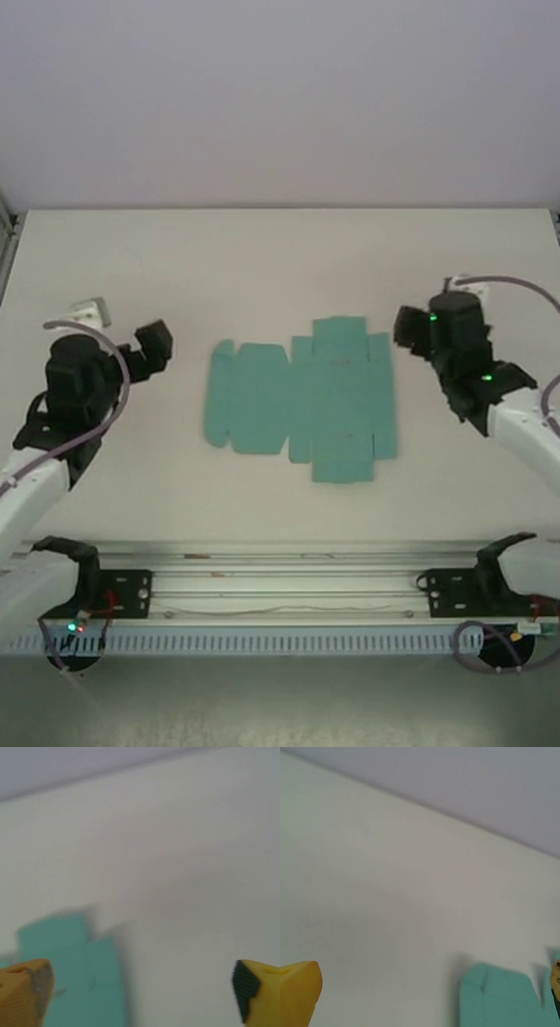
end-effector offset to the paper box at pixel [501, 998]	right 0.087 metres, down 0.190 metres, forward 0.136 metres
